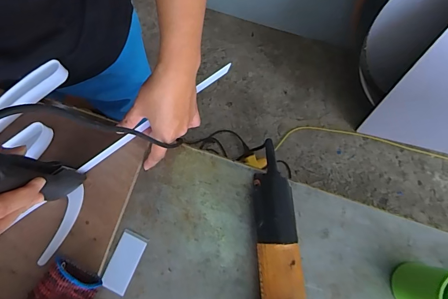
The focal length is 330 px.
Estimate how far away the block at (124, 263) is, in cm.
48.1
